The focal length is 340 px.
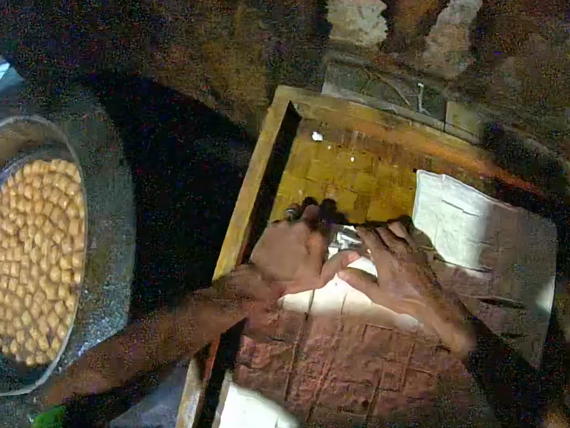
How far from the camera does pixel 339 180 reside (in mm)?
515

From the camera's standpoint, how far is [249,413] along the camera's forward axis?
1.352 ft

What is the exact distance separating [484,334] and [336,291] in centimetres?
25.5

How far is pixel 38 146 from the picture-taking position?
98.2cm

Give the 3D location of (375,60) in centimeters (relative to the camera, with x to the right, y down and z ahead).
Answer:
(22.7, -39.8, 78.7)

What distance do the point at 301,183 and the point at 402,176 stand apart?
0.531ft

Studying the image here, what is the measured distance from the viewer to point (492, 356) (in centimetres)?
43.3

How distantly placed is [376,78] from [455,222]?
1.547 ft

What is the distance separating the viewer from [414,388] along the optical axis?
41.9 centimetres

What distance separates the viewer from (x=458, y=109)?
30.36 inches

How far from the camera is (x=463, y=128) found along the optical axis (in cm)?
76.9

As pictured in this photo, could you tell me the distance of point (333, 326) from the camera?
440 mm

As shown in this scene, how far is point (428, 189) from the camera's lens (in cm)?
49.6

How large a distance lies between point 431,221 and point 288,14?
0.675 m

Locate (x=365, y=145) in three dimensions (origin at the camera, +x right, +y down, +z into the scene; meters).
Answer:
(0.127, -0.112, 0.527)

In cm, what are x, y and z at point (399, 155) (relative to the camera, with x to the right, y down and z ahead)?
(18.5, -9.8, 52.6)
